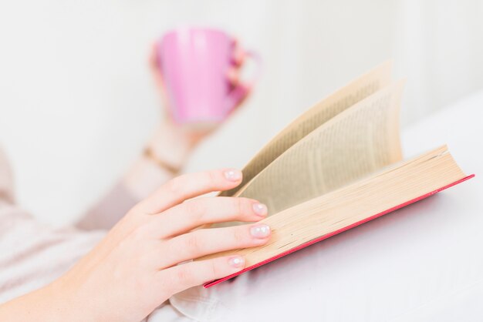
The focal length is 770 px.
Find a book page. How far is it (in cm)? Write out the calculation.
Pixel: (315, 120)
Opposite edges: (220, 194), (390, 65)
Size in pixels = sqrt((390 - 220)^2 + (194 - 65)^2) = 213 px
Actual size: about 14.9 cm
Distance = focal length * actual size / size in pixels = 770 * 14.9 / 213 = 53.9 cm
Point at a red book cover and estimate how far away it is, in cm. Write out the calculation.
Pixel: (333, 232)
Opposite edges: (204, 285), (472, 176)
Size in pixels = sqrt((472 - 204)^2 + (285 - 176)^2) = 289 px
Actual size: about 18.6 cm
Distance = focal length * actual size / size in pixels = 770 * 18.6 / 289 = 49.6 cm
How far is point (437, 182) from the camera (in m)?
0.477
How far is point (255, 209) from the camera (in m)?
0.498
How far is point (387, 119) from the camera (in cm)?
56.5
